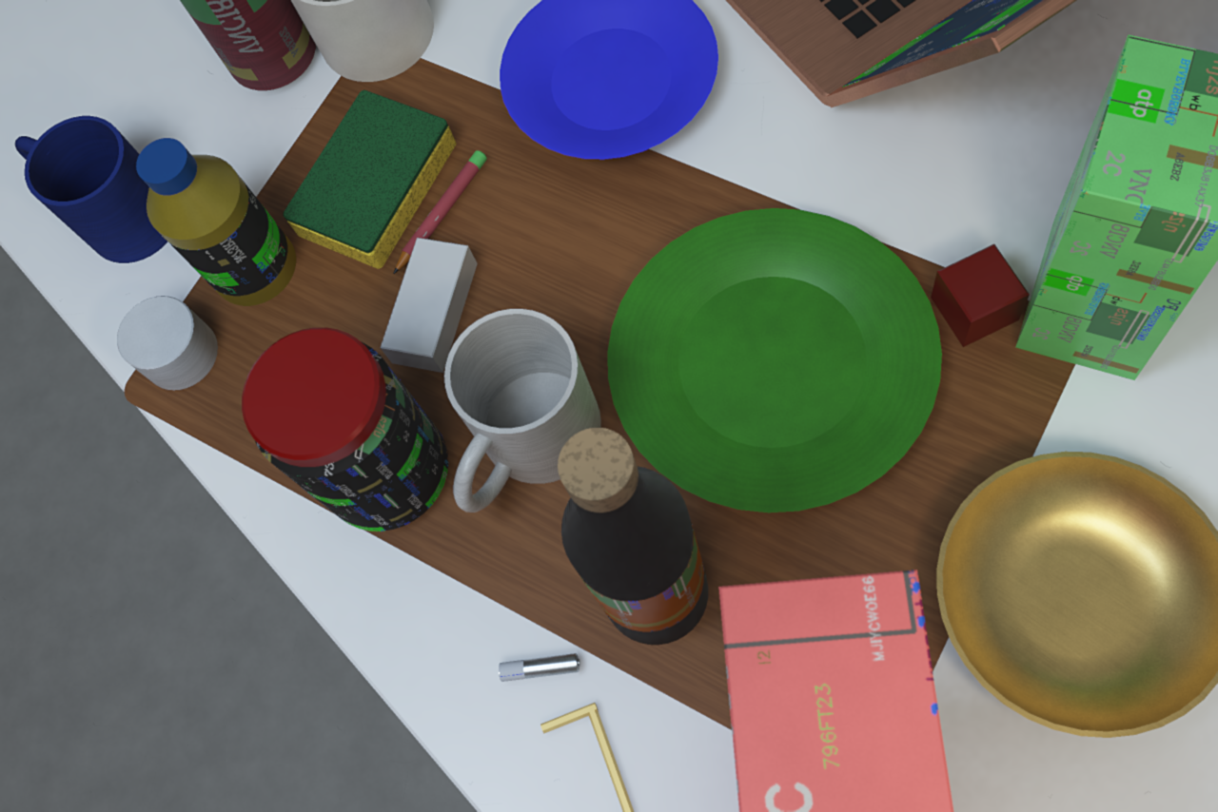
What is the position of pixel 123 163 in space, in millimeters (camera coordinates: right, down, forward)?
(-303, -152, 760)

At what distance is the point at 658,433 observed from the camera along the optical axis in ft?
2.338

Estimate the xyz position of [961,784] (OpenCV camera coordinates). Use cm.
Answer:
(18.3, 19.7, 63.3)

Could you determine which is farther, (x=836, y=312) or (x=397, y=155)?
(x=397, y=155)

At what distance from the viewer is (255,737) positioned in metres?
1.598

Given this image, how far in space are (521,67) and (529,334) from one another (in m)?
0.225

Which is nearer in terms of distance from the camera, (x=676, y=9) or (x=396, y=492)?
(x=396, y=492)

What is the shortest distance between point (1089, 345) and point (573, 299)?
0.304 m

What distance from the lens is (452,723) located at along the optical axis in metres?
0.681

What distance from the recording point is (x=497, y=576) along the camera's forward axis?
2.320ft

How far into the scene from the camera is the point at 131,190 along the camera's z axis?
0.773 metres

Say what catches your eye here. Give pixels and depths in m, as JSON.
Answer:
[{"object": "box", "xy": [1132, 215], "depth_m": 0.554}, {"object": "jar", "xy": [344, 429], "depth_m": 0.609}]

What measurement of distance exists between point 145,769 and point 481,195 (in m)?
1.139

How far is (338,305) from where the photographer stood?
787 mm

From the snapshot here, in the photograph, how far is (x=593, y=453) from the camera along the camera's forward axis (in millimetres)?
479

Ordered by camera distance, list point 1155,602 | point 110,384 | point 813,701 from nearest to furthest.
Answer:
point 813,701, point 1155,602, point 110,384

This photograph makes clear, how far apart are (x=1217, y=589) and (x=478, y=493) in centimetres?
39.5

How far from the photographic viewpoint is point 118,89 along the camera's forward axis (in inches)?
34.55
